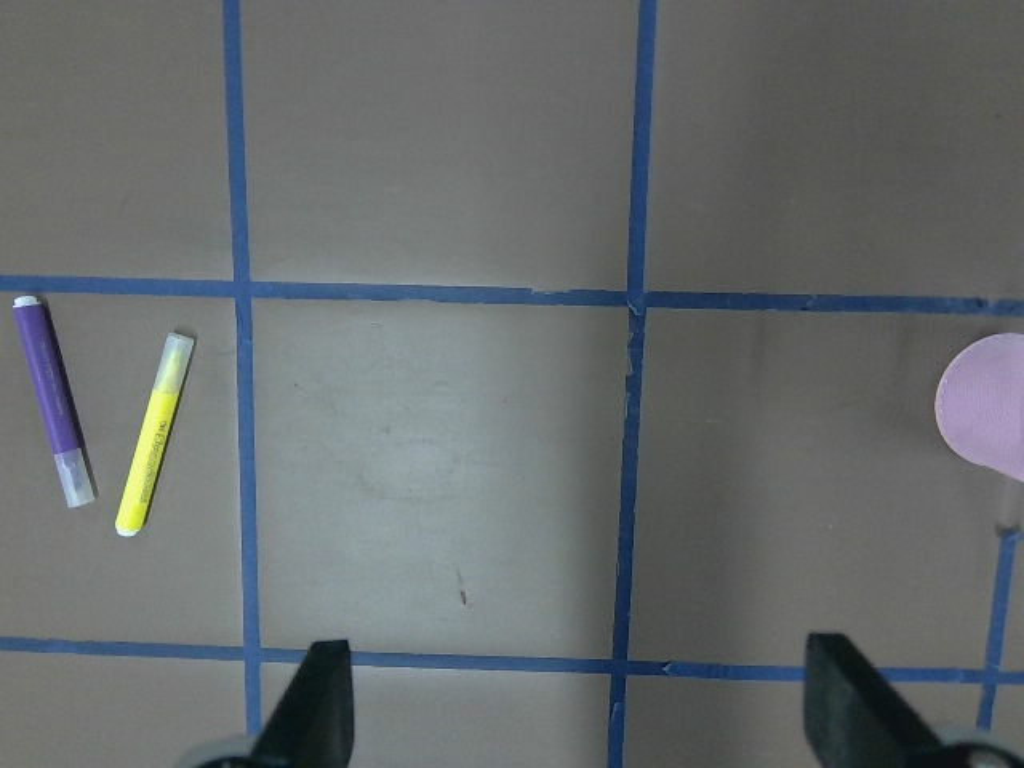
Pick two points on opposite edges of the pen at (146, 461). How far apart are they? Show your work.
True span ≈ 13.4 cm
Opposite edges: (126, 535), (181, 336)
Span in the image = √((181 − 126)² + (535 − 336)²) = 206 px
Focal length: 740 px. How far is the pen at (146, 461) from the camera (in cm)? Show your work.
Depth = focal length × true span / span in the image = 740 × 13.4 / 206 = 48.1 cm
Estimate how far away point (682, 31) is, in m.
0.43
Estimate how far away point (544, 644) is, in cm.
48.5
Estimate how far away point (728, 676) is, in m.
0.49
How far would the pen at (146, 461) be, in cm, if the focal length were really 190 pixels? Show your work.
Depth = focal length × true span / span in the image = 190 × 13.4 / 206 = 12.4 cm
